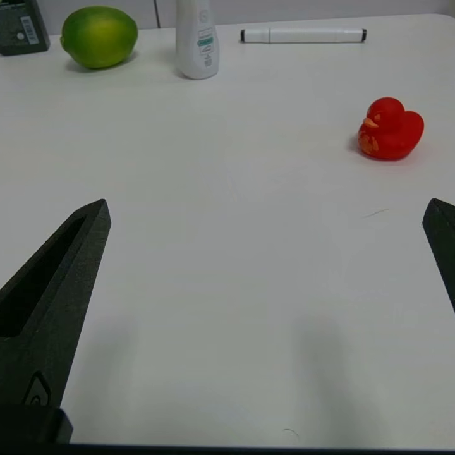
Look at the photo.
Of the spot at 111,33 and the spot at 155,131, the spot at 111,33 is higher.
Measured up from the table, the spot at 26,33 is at 2.5 cm.
